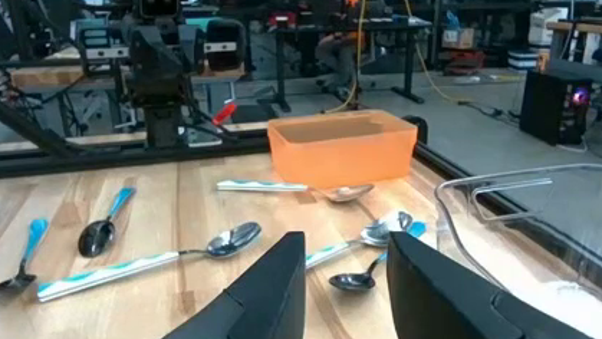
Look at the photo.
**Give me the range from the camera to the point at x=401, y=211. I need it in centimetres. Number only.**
50.1

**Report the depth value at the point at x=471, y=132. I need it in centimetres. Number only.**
362.7

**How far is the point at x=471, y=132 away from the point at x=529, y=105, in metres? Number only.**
0.461

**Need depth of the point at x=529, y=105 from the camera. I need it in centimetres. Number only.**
350.2

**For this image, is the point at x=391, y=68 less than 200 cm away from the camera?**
no

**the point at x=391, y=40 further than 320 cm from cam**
yes

